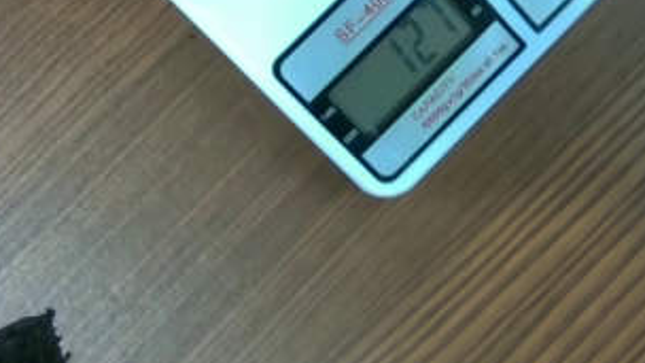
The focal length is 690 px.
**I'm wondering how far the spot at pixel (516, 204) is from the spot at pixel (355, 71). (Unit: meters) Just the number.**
0.08

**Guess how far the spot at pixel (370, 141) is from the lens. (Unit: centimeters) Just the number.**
23

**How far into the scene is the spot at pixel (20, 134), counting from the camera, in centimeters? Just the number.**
24

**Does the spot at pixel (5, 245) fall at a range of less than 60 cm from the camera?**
Yes.

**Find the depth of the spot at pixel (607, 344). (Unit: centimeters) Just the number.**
26

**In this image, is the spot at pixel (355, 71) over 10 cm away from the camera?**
Yes.

